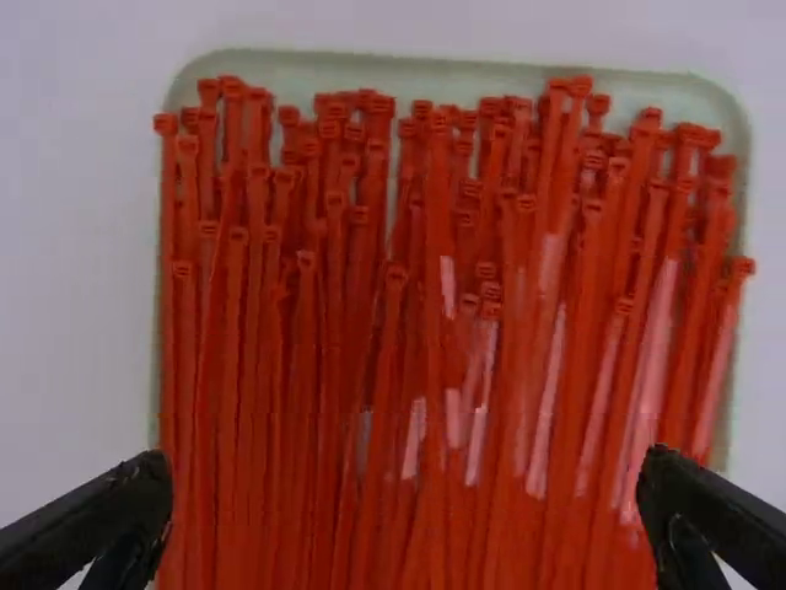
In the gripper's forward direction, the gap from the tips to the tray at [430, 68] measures 6.8 inches.
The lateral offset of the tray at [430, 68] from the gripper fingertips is 0.5 inches to the right.
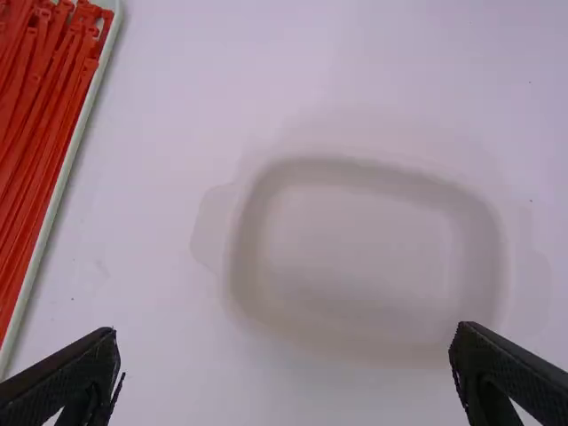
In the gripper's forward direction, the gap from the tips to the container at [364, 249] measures 6.5 inches.
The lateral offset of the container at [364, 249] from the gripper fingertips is 2.4 inches to the right.
